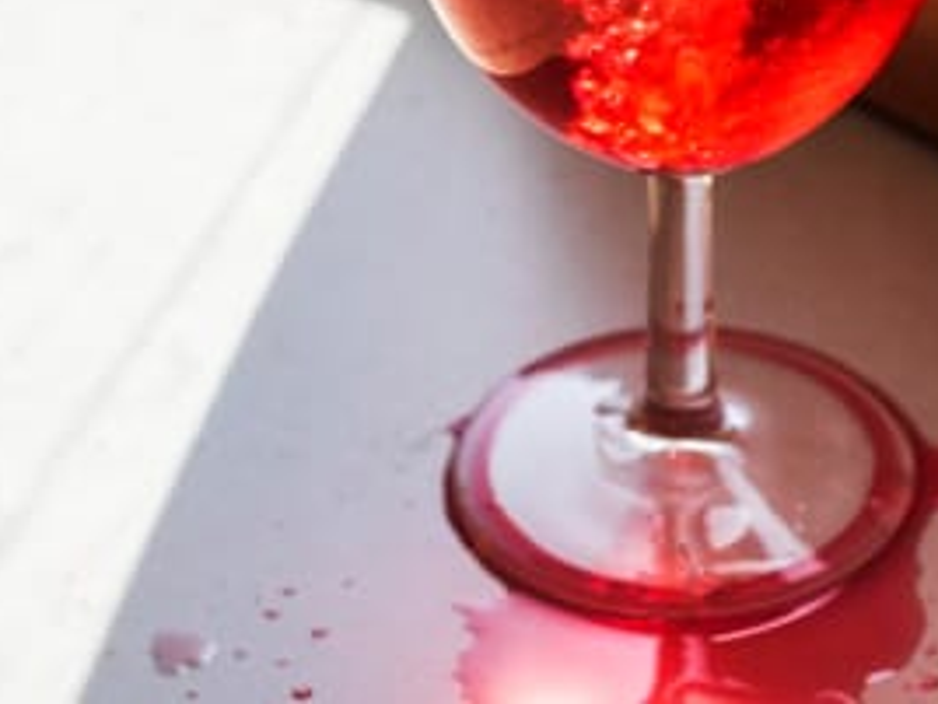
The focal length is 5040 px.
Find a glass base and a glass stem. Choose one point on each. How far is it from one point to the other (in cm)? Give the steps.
Glass base: pixel (680, 488), depth ≈ 76.0 cm
Glass stem: pixel (680, 309), depth ≈ 75.6 cm
Difference across the image ≈ 2.7 cm
Depth difference = 76.0 − 75.6 = 0.4 cm
Distance = √(difference across the image² + depth difference²) = √(2.7² + 0.4²) = 2.7 cm
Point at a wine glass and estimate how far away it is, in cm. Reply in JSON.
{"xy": [677, 50], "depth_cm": 69.3}
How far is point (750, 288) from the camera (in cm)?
79.4
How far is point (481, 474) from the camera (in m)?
0.755
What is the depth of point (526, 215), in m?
0.802
